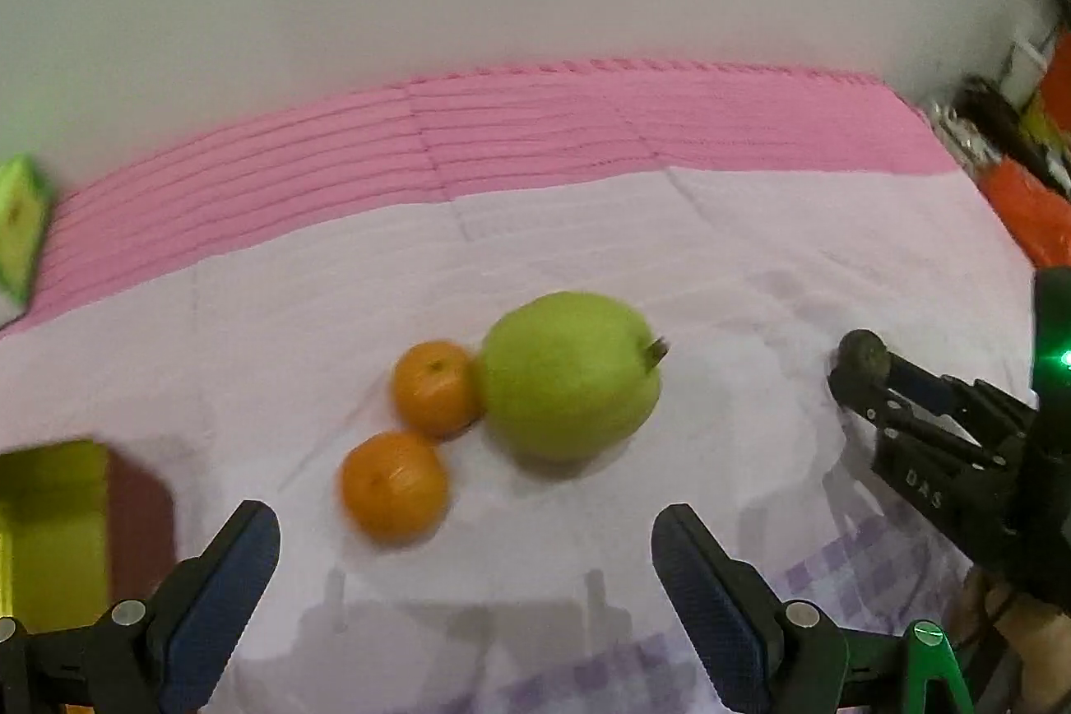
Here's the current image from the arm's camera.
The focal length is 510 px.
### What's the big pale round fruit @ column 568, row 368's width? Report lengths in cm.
I'd put it at 6.5 cm.

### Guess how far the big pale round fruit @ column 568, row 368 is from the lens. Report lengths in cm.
Around 15.7 cm.

